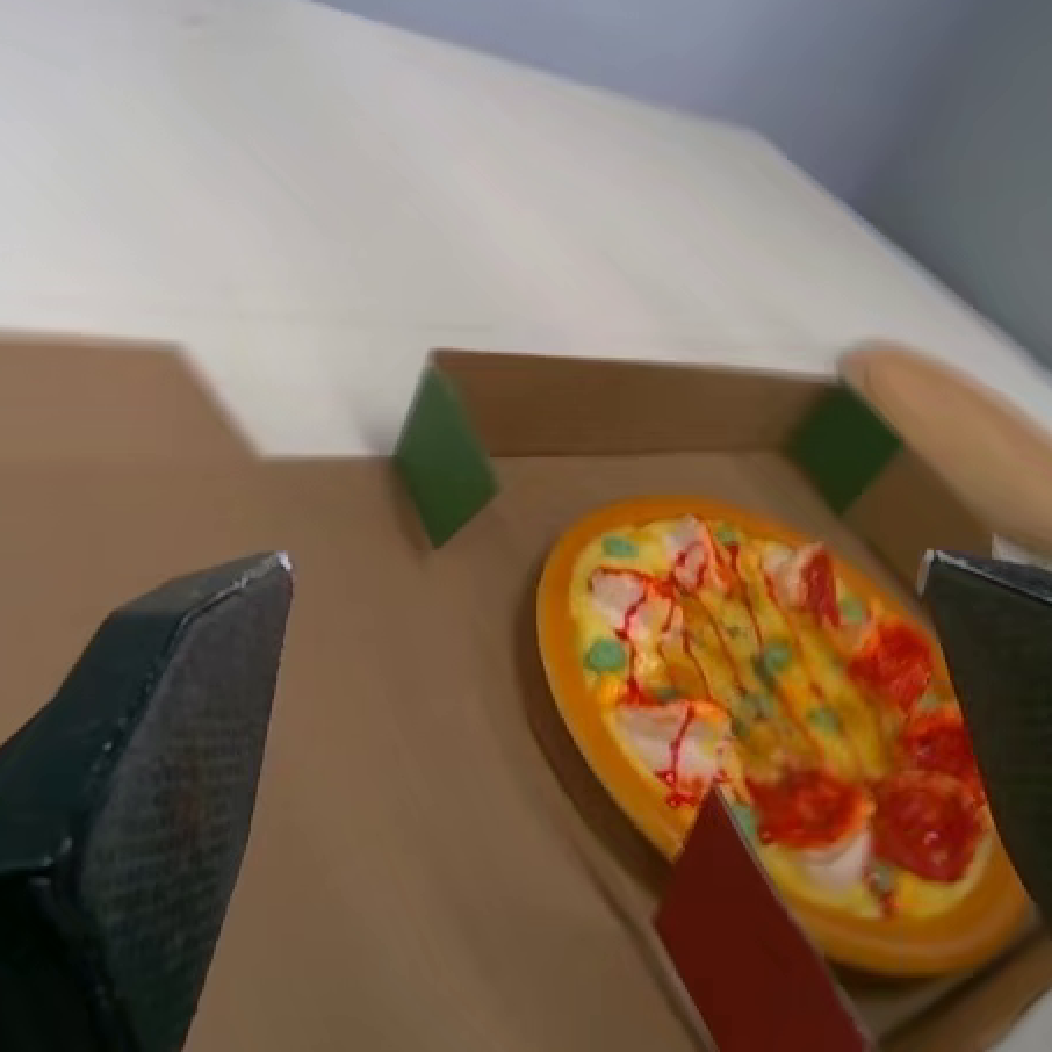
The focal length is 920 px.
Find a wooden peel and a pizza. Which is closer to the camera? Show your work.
Wooden peel: pixel (999, 460), depth ≈ 53.7 cm
Pizza: pixel (751, 679), depth ≈ 27.8 cm
Depths: 27.8 < 53.7
Closer: pizza
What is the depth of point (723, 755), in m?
0.247
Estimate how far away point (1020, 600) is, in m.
0.083
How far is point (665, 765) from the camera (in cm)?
23.6
